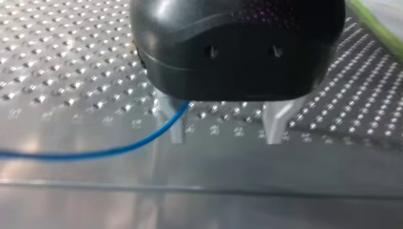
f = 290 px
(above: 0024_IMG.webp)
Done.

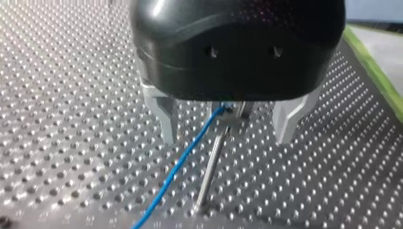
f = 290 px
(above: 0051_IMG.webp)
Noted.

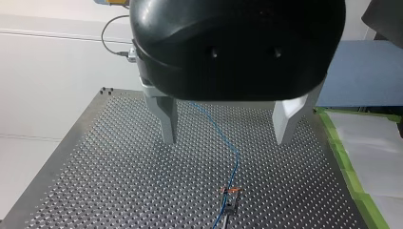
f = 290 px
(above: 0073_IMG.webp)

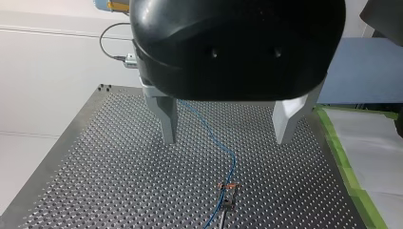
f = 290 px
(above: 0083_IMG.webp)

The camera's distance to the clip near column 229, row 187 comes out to 0.502 m.
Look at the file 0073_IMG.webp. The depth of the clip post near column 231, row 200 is 0.507 m.
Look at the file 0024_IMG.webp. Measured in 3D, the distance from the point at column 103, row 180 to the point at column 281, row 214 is 0.113 m.
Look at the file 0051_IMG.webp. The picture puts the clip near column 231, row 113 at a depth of 0.208 m.
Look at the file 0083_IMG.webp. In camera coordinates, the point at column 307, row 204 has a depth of 0.694 m.
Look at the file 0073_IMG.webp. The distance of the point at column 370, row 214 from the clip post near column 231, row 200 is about 0.397 m.
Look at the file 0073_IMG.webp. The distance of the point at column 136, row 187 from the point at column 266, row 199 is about 0.317 m.
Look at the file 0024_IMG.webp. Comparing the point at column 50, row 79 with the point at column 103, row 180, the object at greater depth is the point at column 50, row 79.
